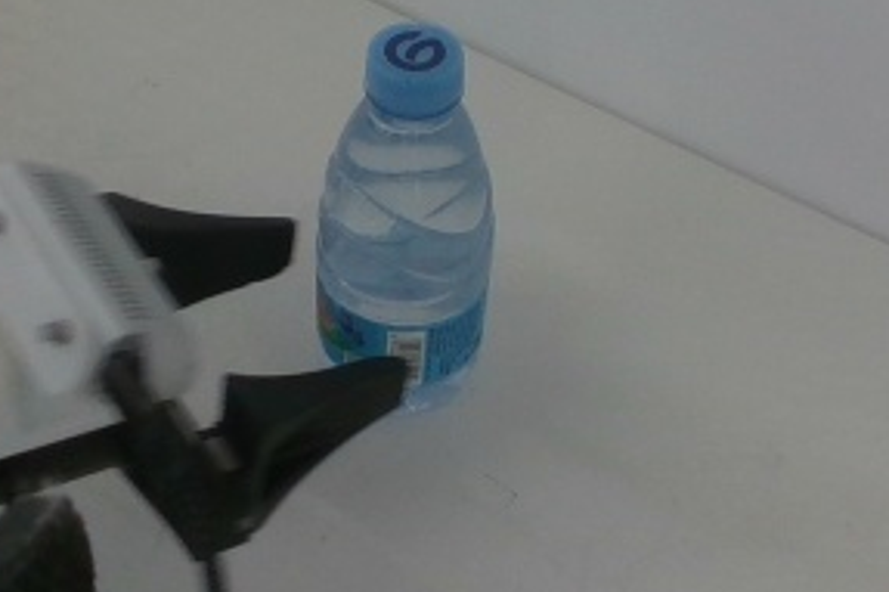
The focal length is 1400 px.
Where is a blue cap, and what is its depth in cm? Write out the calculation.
Position in the image: (410, 54)
Edges: (367, 72), (463, 72)
Size in the image = 463 − 367 = 96 px
Actual size ≈ 3.0 cm
Depth = focal length × actual size / size in the image = 1400 × 3.0 / 96 = 43.8 cm
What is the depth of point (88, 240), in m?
0.356
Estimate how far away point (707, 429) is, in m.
0.557
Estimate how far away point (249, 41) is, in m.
0.694
